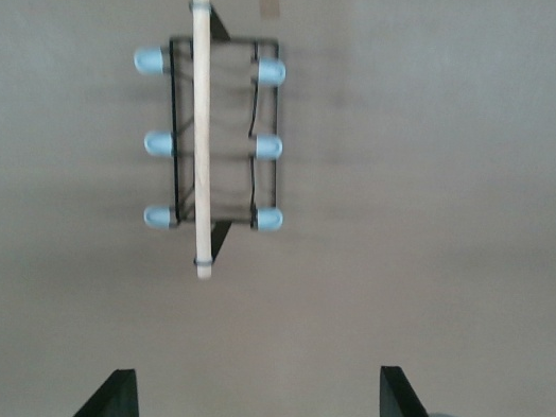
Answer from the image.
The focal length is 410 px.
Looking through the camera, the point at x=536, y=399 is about 618 millimeters away.
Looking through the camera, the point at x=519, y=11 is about 495 millimeters away.
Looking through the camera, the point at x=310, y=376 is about 609 millimeters away.
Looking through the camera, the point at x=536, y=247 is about 563 millimeters away.
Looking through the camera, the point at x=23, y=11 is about 498 millimeters away.
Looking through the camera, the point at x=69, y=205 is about 551 millimeters away.
